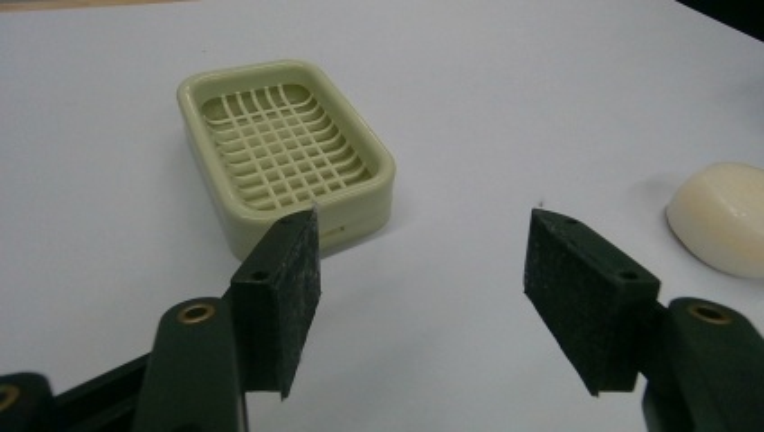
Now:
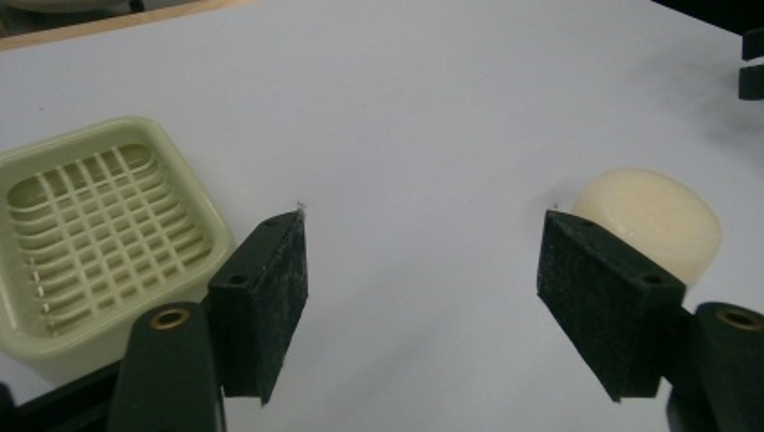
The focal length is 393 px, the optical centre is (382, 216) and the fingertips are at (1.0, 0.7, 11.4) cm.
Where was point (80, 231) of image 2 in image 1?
[257, 144]
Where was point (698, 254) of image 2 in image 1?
out of view
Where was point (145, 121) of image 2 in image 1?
[310, 66]
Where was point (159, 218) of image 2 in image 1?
[320, 145]
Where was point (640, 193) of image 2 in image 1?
[750, 185]
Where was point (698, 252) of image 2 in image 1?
out of view
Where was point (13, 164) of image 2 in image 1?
[207, 84]
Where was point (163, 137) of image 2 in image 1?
[326, 81]
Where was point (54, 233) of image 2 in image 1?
[238, 142]
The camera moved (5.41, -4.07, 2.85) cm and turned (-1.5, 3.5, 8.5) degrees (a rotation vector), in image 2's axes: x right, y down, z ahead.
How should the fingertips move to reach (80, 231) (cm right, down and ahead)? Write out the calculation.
Match in image 1: (257, 144)
Lens distortion: small
With the camera's turn undone = (257, 144) rotated by (1.5, -3.5, -8.5) degrees = (219, 153)
Shift in x = 219 - 80 = 139 px
Pixels from centre = 219 - 382 = -163 px
Depth = (focal length * move right - pixels from centre * move ahead) / shift = (393 * 5.41 - (-163) * 2.85) / 139 = (2126.13 - (-464.55)) / 139 = 2590.68 / 139 = 18.6 cm
Right of the camera ≈ -14.5 cm
Down from the camera ≈ 0.7 cm
Offset = (right, down, depth) - fingertips = (-14.5, 0.7, 18.6) - (1.0, 0.7, 11.4) = (-15.5, 0.0, 7.2) cm
Between the fingers? no
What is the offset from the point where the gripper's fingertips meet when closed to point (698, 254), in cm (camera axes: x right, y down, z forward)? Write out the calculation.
Match in image 1: out of view, so can't triangulate
Depth ≈ 17.9 cm
Right of the camera ≈ 14.6 cm
Down from the camera ≈ 1.8 cm
Offset = (right, down, depth) - fingertips = (14.6, 1.8, 17.9) - (1.0, 0.7, 11.4) = (13.6, 1.1, 6.5) cm
Between the fingers? no
